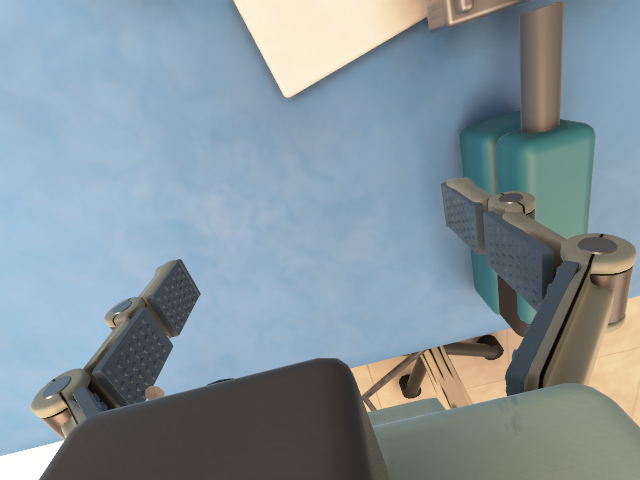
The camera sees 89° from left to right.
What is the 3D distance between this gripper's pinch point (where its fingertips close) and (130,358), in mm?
94

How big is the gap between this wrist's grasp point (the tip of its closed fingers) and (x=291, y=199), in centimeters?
14.2

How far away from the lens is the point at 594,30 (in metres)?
0.257

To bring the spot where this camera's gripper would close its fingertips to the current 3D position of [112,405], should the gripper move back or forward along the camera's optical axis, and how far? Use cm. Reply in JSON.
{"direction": "back", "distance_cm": 5.7}

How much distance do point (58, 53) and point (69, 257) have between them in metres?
0.183

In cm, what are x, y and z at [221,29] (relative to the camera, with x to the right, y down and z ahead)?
(-7.4, -15.8, 24.5)

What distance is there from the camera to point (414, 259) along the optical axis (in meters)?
0.342

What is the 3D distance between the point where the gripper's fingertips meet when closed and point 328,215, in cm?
14.6

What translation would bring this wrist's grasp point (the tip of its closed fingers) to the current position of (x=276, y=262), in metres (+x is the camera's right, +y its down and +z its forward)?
(-0.041, 0.022, 0.164)

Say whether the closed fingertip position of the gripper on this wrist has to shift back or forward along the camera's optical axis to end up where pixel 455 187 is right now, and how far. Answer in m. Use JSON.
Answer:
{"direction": "back", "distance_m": 0.022}

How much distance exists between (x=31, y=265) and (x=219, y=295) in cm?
18.4

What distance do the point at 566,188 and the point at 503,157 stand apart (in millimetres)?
44

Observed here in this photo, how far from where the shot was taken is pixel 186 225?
12.33 inches

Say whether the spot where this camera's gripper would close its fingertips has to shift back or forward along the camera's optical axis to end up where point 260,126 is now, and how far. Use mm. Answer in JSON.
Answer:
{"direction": "forward", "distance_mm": 104}

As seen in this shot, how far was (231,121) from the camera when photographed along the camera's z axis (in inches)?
10.78

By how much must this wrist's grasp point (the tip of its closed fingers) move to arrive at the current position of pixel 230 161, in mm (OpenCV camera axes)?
(-75, -70, 116)

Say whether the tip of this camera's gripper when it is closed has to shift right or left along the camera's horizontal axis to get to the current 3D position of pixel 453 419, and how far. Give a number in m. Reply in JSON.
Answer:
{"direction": "right", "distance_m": 0.022}

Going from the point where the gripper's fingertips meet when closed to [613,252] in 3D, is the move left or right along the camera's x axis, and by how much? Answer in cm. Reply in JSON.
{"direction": "right", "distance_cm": 8.1}

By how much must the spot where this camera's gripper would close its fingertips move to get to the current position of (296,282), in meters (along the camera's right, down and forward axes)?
(-0.021, 0.044, 0.175)

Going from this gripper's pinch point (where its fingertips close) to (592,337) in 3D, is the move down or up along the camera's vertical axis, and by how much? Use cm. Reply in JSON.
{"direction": "down", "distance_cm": 2.2}
